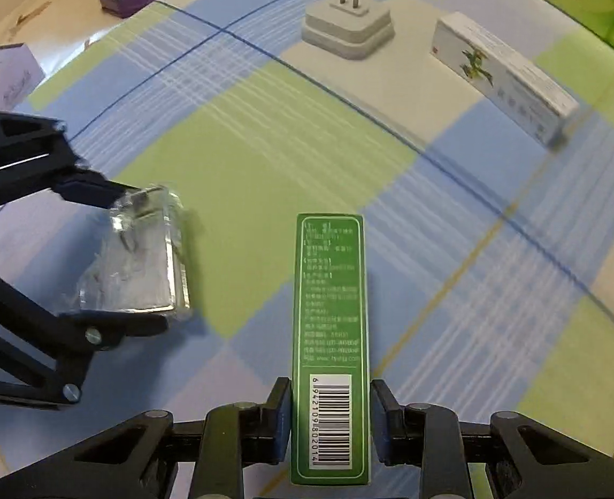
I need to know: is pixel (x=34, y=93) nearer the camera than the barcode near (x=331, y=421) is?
nope

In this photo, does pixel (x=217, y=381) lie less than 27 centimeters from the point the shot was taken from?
yep

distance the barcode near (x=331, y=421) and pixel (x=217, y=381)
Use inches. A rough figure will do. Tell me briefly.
The actual distance between the barcode near (x=331, y=421) and pixel (x=217, y=381) is close to 4 inches.

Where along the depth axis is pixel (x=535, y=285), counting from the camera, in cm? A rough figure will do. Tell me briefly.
The camera is separated from pixel (x=535, y=285) by 22 centimeters.

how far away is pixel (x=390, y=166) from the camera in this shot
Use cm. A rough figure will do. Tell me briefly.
The distance from the camera to pixel (x=390, y=166) is 25 centimeters.

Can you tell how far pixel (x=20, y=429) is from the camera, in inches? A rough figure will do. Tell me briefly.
The camera is separated from pixel (x=20, y=429) by 7 inches.

